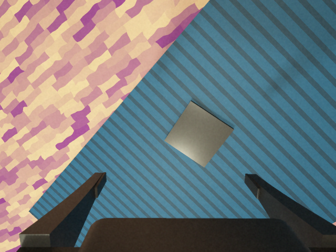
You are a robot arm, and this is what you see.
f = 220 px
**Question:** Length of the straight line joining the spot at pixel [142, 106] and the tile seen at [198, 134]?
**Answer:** 69 mm

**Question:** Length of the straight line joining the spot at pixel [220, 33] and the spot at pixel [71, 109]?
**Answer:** 190 mm

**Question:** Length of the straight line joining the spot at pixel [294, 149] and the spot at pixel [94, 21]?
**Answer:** 248 mm

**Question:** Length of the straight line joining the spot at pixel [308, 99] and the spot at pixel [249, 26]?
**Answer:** 90 mm

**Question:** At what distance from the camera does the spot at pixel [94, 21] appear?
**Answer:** 238 mm

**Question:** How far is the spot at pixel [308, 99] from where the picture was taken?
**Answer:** 213 mm

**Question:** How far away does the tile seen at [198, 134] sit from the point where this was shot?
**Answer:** 239 mm

